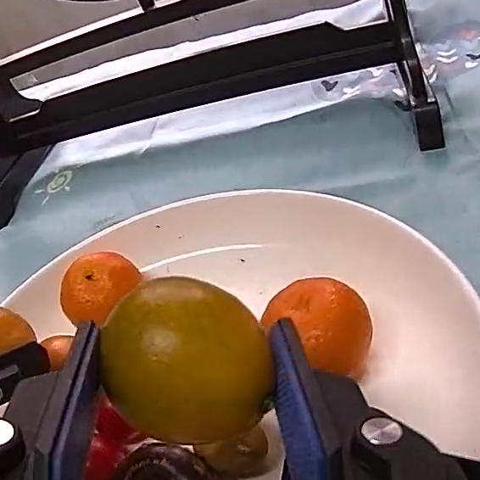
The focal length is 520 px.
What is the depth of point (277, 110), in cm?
39.5
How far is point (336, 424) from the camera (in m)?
0.084
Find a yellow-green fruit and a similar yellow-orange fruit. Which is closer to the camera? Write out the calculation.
Yellow-green fruit: pixel (185, 350), depth ≈ 10.9 cm
Similar yellow-orange fruit: pixel (331, 320), depth ≈ 18.3 cm
Depths: 10.9 < 18.3
Closer to the camera: yellow-green fruit
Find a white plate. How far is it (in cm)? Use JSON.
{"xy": [439, 369], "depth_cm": 17.5}
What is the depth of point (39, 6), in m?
1.036
